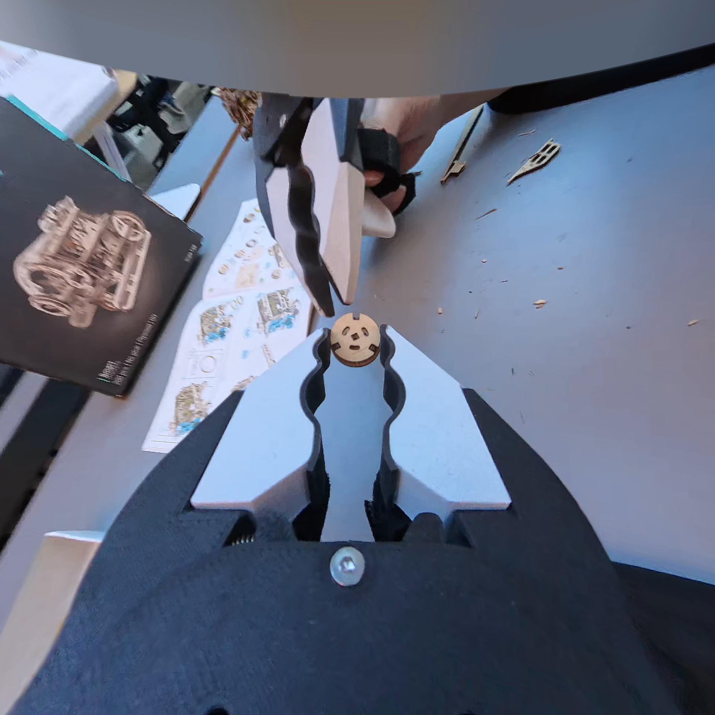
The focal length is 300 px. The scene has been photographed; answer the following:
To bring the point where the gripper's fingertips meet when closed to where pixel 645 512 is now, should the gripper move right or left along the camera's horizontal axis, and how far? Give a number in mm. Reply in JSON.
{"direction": "right", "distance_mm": 120}

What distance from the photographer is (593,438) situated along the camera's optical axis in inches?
5.61

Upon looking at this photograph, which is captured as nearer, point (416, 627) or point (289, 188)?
point (416, 627)

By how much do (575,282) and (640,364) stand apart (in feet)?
0.19

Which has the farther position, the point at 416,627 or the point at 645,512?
the point at 645,512

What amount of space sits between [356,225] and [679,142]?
227mm

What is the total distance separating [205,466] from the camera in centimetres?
7.1

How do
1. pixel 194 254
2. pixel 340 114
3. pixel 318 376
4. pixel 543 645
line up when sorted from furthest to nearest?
pixel 194 254 → pixel 340 114 → pixel 318 376 → pixel 543 645

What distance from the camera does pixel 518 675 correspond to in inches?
1.55

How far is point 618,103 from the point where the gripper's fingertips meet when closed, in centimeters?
27.8

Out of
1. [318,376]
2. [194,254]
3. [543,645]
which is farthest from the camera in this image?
[194,254]

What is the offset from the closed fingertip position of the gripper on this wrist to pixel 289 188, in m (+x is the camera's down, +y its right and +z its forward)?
(-0.083, -0.039, 0.020)

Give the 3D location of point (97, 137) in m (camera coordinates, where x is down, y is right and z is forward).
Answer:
(-0.272, -0.322, 0.372)

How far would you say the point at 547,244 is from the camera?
0.20m

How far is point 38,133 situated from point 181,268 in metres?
0.14

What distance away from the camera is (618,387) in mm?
148

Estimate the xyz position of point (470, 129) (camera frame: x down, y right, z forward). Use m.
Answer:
(-0.210, 0.104, 0.275)

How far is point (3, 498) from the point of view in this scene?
0.29 metres

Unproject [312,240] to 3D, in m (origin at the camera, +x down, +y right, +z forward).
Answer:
(-0.067, -0.026, 0.171)

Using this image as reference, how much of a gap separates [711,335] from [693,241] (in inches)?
2.33

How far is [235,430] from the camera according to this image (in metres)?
0.08

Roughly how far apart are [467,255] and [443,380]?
0.504ft

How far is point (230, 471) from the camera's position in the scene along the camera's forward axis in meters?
0.07

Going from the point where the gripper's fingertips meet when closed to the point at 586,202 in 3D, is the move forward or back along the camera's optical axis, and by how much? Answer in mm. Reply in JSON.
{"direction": "forward", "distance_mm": 47}

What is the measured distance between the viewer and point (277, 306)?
259 mm

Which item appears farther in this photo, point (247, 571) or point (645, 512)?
point (645, 512)

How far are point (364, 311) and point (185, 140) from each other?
62.8 centimetres
